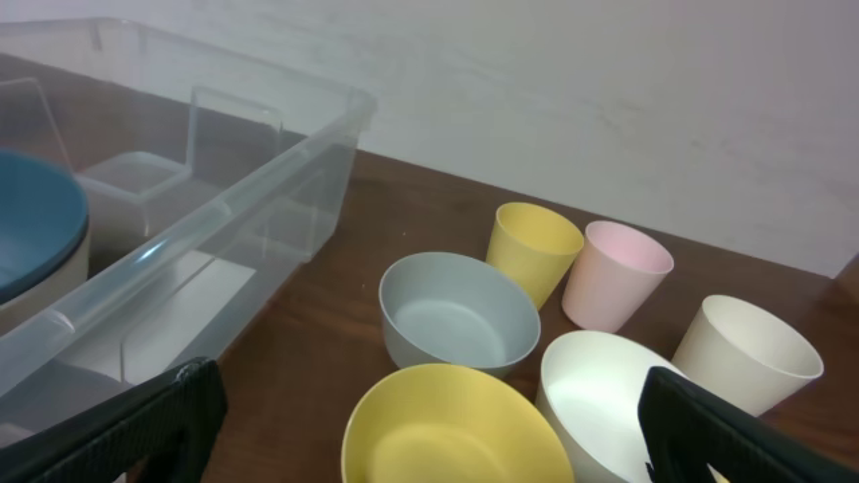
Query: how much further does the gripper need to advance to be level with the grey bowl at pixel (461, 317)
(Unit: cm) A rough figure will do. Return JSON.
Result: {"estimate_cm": 23}
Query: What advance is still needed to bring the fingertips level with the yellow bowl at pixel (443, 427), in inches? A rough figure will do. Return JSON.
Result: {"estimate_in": 5}
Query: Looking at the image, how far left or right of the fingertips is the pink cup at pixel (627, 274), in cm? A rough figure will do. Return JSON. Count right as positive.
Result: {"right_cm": 16}
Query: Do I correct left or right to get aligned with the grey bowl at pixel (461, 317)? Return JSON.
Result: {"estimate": "right"}
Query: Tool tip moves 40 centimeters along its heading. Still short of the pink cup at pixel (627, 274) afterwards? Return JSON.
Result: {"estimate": false}
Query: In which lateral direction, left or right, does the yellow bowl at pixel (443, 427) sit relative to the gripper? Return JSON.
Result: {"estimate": "right"}
